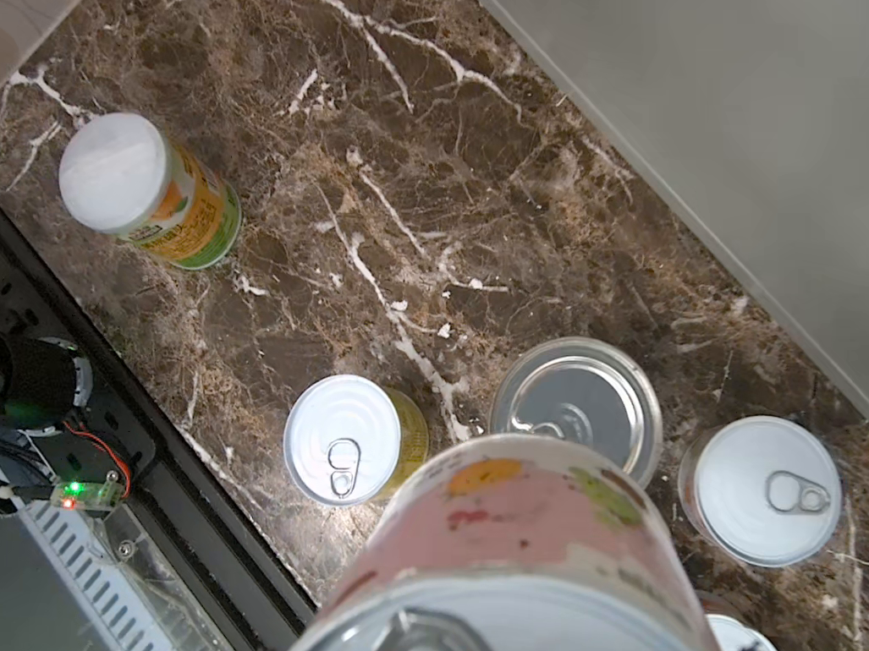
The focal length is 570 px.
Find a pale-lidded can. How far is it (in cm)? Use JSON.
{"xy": [137, 190], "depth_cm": 36.3}
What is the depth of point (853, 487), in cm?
35.9
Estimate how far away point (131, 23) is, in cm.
48.9
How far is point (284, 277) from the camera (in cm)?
43.3
